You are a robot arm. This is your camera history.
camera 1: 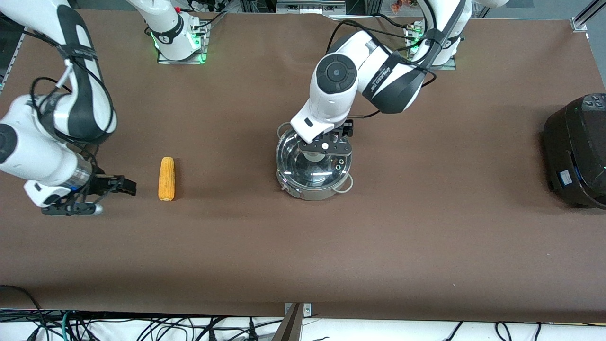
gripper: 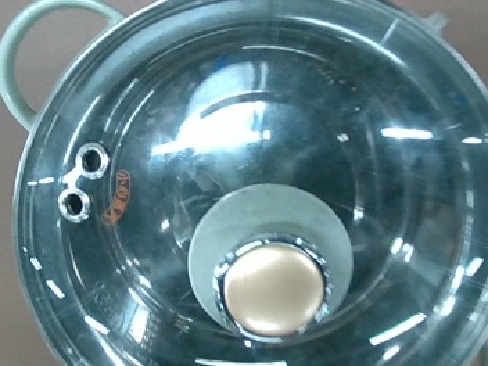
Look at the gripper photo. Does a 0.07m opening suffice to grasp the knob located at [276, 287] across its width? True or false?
true
